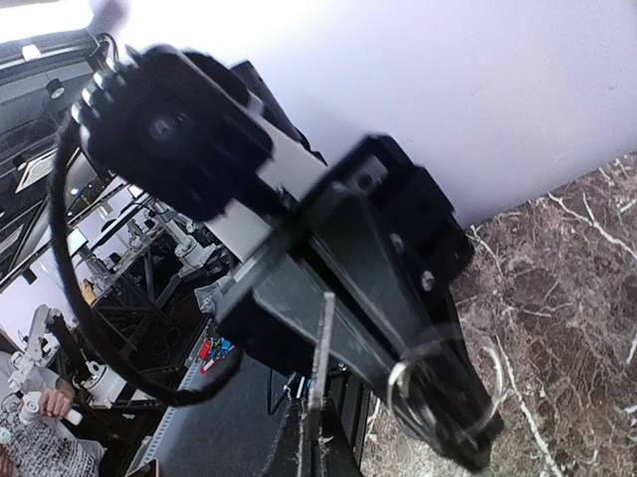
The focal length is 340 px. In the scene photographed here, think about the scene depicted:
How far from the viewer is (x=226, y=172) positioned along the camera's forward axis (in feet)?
0.307

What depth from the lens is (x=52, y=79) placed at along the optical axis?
2.513 metres

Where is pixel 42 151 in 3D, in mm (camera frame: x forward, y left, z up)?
(3399, 3465, 1144)

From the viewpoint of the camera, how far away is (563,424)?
0.767ft

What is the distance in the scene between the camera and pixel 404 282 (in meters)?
0.085

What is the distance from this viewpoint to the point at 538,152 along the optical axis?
52.6cm

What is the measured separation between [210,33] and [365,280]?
622mm

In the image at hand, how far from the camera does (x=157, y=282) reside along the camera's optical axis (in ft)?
11.922

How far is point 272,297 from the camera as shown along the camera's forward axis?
106 millimetres

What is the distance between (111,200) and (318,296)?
13.854 ft

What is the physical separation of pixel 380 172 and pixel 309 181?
28mm

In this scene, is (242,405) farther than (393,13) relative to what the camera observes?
Yes

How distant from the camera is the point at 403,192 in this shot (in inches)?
4.98

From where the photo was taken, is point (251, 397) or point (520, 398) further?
point (251, 397)

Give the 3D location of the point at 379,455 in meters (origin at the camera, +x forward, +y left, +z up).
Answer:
(0.338, -0.083, -0.253)

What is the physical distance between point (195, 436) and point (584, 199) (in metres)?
0.799

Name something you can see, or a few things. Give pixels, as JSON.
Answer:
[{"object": "keyring", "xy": [400, 374]}]

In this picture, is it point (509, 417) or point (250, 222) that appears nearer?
point (250, 222)
